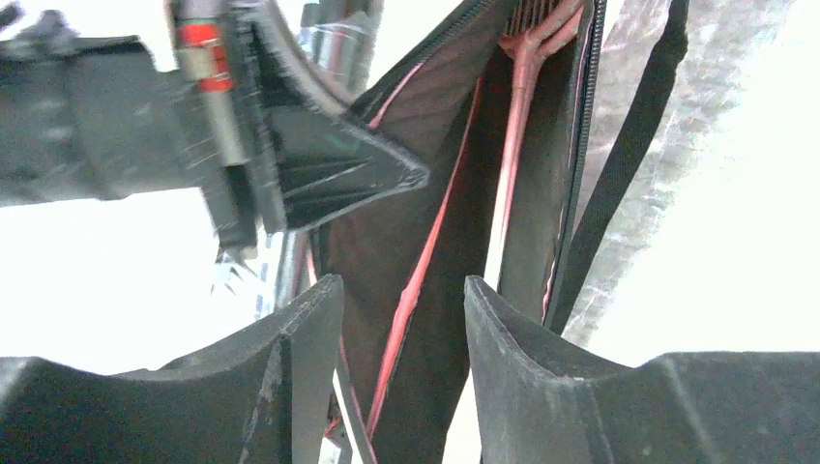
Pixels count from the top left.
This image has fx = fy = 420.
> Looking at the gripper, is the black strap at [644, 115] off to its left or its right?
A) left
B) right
B)
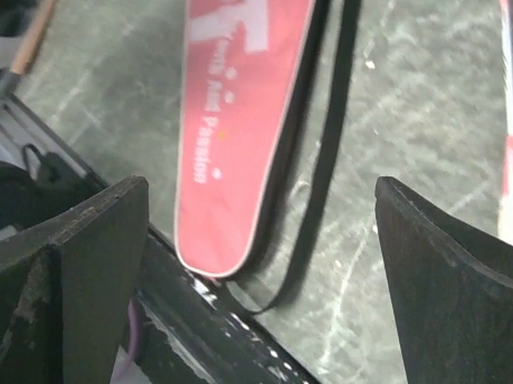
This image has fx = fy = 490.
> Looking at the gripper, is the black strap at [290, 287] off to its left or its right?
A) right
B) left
A)
